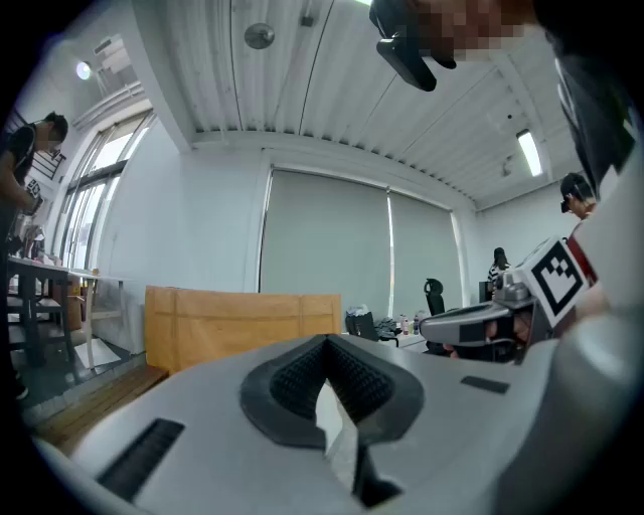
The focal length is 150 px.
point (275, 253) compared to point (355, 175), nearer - point (275, 253)
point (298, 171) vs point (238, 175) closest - point (238, 175)
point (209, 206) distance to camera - 1.33 meters
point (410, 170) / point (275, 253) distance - 2.43 meters
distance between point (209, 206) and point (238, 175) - 0.48 meters
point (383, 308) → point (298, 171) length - 2.15 meters
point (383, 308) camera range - 1.89 meters
